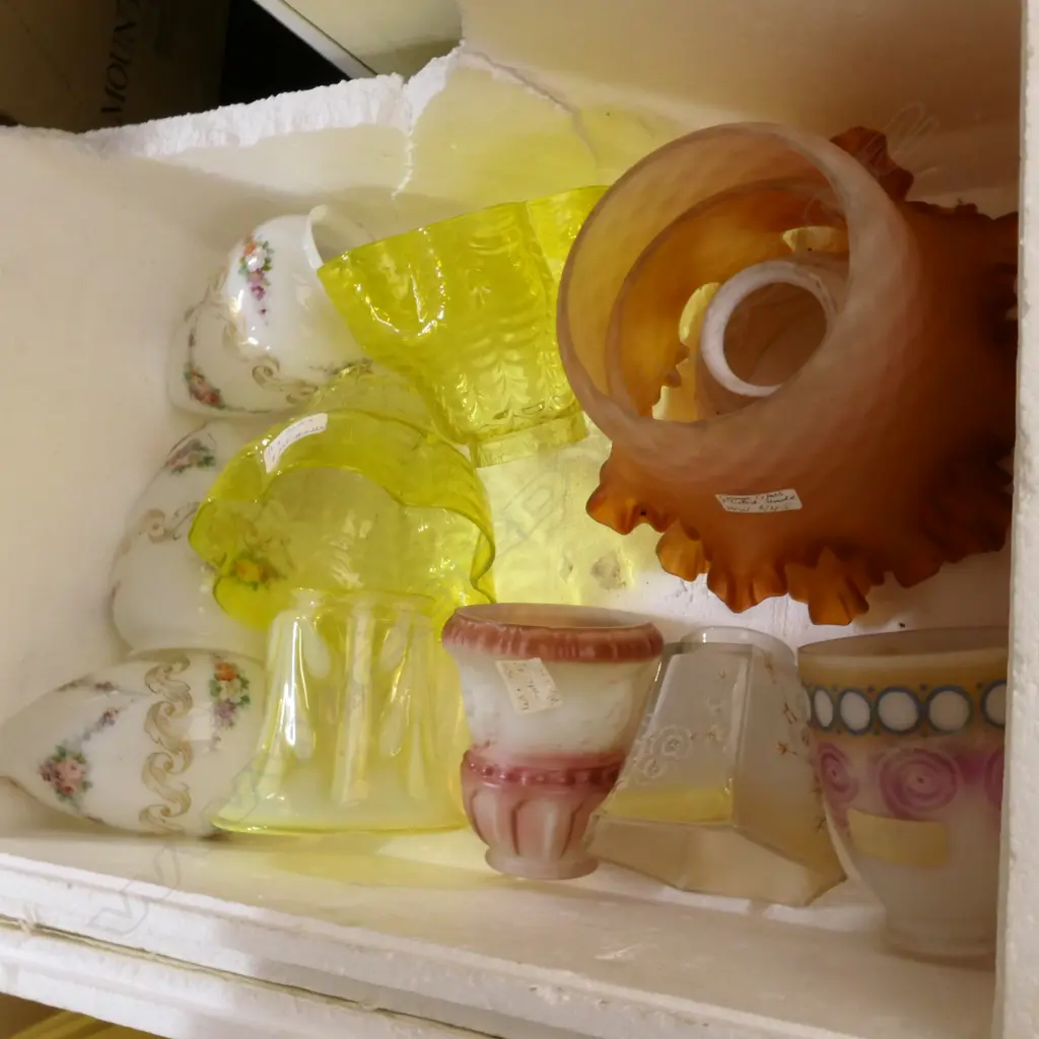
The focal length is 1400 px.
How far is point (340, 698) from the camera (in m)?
0.592
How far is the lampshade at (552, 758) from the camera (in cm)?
71.4
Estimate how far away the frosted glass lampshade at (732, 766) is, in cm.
67.7
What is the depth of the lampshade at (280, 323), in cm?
78.2
